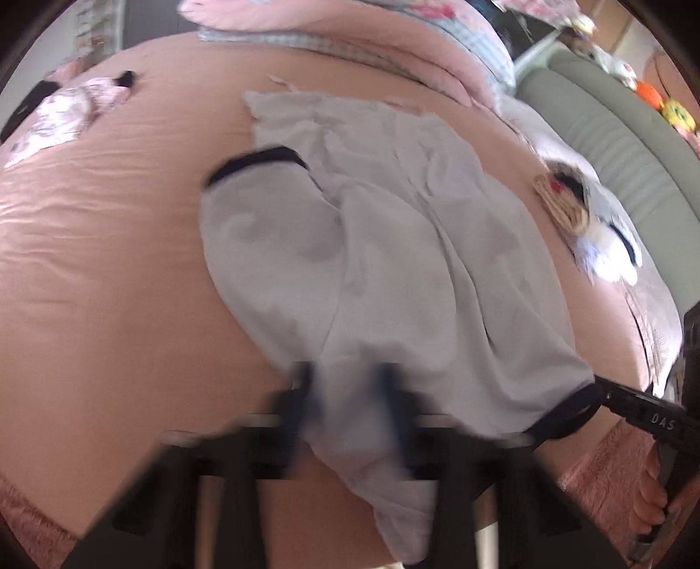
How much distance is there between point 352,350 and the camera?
0.415 feet

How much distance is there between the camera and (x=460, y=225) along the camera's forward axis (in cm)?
19.7

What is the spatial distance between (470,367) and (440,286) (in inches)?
2.08

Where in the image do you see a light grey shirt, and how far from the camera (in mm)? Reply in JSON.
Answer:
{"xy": [372, 244], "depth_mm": 162}

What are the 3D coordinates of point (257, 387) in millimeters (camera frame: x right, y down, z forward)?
(-45, 44, 124)

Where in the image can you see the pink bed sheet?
(109, 262)

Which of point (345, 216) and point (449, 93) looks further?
point (449, 93)

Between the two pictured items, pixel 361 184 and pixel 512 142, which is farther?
pixel 512 142

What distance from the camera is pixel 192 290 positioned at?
5.37 inches

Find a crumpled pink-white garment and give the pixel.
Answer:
(65, 114)

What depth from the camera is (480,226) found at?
0.20 meters

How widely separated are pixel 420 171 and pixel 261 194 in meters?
0.16

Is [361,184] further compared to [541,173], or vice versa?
[541,173]

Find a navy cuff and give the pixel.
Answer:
[568, 412]

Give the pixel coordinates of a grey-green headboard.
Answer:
(613, 153)

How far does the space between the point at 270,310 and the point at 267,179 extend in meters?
0.09

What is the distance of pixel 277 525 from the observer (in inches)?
3.61

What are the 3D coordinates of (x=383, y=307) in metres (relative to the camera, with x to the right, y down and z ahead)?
(0.019, 0.005, 0.142)

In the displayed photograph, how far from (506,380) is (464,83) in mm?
744

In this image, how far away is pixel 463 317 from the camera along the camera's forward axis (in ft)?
0.53

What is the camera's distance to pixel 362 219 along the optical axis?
0.17 meters

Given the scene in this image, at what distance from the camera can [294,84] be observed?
31.8 centimetres
